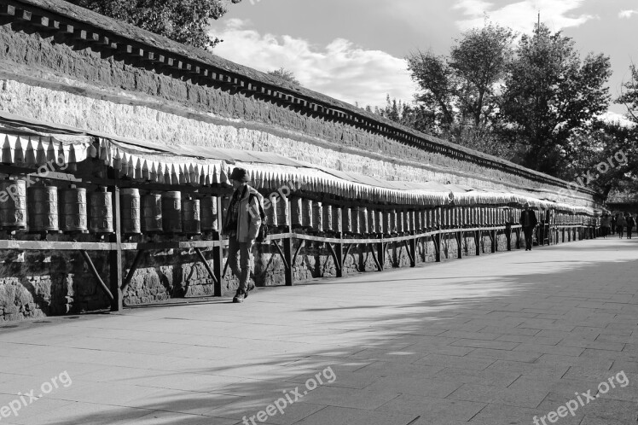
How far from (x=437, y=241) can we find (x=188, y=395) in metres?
16.6

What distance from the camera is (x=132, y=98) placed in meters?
10.3

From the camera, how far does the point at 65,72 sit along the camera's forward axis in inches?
364

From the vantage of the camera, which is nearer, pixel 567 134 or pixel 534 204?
pixel 534 204

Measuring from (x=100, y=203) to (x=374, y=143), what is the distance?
1221cm

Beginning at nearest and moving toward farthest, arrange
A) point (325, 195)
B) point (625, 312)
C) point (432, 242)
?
point (625, 312), point (325, 195), point (432, 242)

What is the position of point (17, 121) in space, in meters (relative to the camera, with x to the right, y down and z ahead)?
(-2.94, -0.89, 6.89)

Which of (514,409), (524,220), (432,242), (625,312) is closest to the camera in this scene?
(514,409)

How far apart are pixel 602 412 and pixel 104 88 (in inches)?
311

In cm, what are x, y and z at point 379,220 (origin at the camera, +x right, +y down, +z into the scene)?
(139, 19, 1631)

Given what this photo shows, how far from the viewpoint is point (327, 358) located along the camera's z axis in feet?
18.4

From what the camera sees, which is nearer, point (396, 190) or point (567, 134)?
point (396, 190)

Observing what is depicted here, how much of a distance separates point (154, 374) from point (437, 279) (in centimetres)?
870

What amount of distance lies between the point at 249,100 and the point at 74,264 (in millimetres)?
5997

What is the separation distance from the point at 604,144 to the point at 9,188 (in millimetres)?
67661

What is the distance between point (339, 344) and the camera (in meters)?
6.19

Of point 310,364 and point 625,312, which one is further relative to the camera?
point 625,312

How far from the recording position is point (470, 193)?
870 inches

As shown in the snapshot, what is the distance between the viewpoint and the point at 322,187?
12.2 meters

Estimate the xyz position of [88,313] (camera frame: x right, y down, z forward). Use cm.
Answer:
(-276, 121, 842)

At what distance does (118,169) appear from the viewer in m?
8.38

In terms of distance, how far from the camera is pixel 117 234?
859 centimetres

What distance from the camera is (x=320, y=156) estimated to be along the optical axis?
16409 mm
